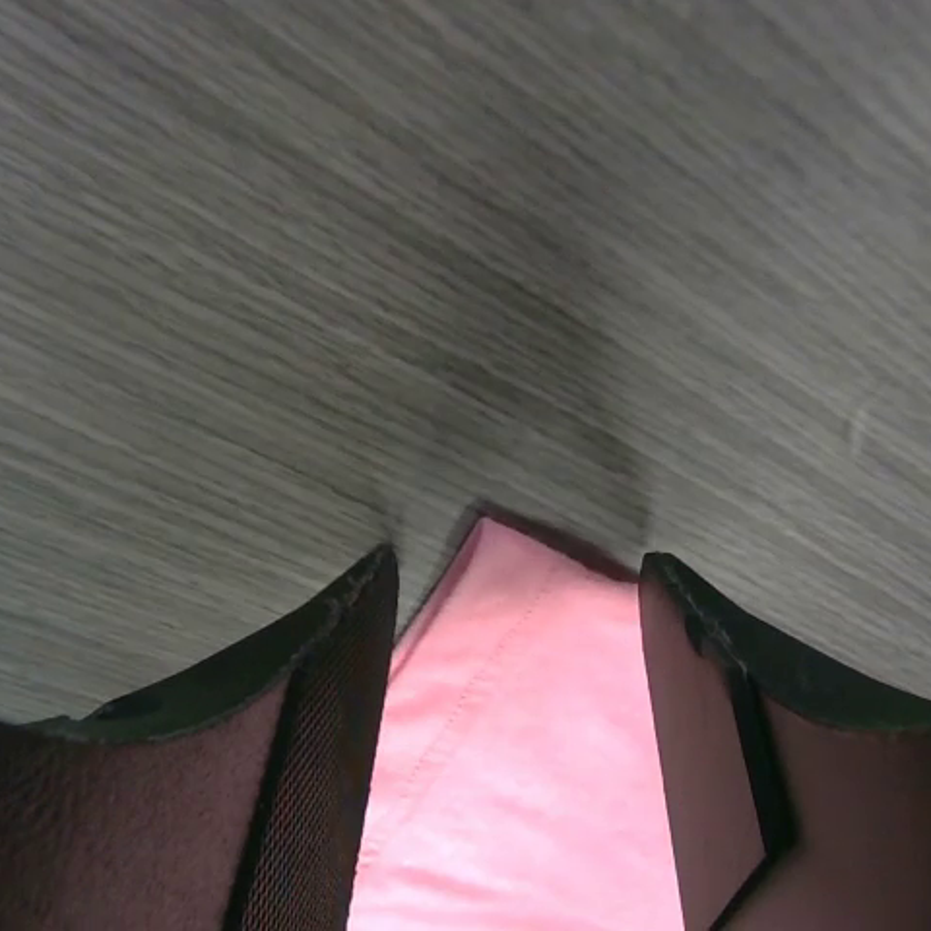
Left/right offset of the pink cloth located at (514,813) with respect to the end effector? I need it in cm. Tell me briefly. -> Roughly 0.4 cm to the left for the pink cloth located at (514,813).
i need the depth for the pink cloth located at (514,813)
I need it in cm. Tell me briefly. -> Roughly 19.8 cm from the viewpoint.
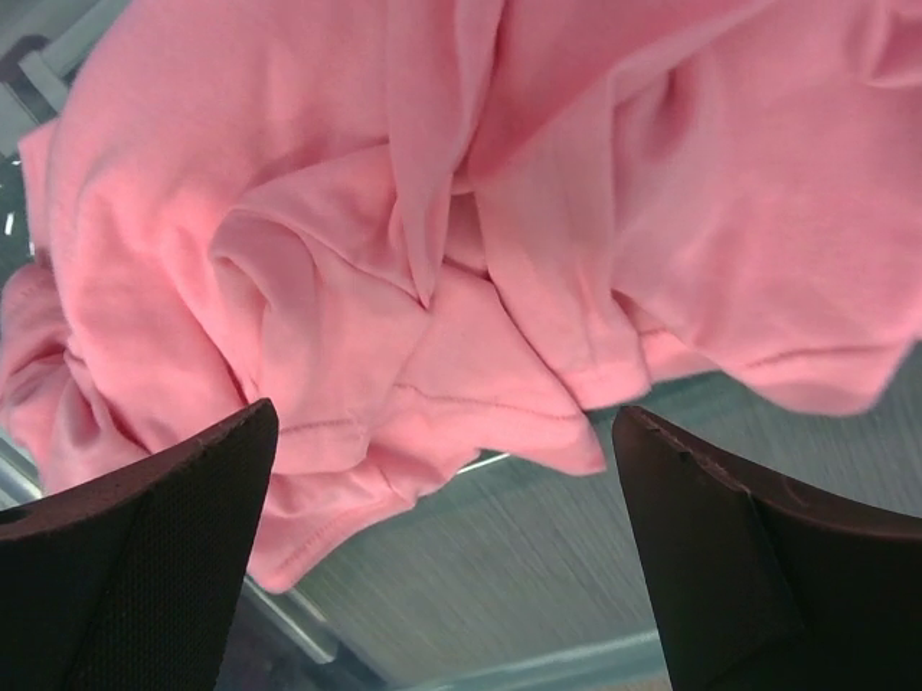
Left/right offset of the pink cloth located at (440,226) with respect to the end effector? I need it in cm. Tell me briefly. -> Roughly 0.2 cm to the left for the pink cloth located at (440,226).
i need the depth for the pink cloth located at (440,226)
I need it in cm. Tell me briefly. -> Roughly 14.6 cm from the viewpoint.
